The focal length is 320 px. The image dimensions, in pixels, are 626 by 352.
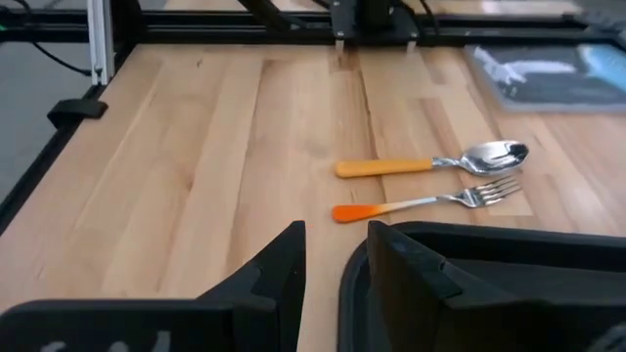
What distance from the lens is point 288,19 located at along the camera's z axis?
1.558 ft

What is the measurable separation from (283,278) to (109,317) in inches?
1.44

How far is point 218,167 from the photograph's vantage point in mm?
317

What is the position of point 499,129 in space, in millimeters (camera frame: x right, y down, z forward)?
(218, -56, 361)

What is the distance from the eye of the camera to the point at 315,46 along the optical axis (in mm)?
473

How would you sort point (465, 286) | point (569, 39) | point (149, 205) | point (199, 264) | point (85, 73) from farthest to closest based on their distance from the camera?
point (569, 39) > point (85, 73) > point (149, 205) > point (199, 264) > point (465, 286)

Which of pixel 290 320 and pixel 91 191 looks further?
pixel 91 191

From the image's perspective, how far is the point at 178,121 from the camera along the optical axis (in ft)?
1.183

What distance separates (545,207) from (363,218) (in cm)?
17.3

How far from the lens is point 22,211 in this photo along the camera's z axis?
27.9cm

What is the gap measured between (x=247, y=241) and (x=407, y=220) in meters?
0.140

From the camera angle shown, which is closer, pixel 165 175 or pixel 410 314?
pixel 410 314

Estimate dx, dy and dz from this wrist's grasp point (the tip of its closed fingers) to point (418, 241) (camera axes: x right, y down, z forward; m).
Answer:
(0.076, 0.032, 0.144)

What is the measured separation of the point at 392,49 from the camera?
473 mm

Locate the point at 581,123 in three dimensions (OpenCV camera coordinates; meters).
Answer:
(0.323, -0.065, 0.372)

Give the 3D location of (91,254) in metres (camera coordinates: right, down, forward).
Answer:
(-0.178, 0.062, 0.254)

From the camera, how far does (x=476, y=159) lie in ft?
1.056

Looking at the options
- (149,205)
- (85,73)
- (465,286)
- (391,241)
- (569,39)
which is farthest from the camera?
(569,39)

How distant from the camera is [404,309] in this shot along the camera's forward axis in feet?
0.243

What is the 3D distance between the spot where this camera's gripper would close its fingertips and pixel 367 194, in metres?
0.195

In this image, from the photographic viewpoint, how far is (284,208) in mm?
286

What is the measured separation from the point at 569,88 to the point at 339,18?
32.6 cm

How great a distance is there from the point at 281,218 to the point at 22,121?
33.7 cm

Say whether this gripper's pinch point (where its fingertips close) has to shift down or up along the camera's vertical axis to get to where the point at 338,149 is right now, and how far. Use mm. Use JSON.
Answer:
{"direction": "up", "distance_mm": 50}

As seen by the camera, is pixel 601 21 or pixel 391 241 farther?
pixel 601 21

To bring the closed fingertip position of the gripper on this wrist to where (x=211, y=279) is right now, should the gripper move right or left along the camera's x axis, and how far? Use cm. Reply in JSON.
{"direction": "left", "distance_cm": 8.7}

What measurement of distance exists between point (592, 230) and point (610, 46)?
0.369 m
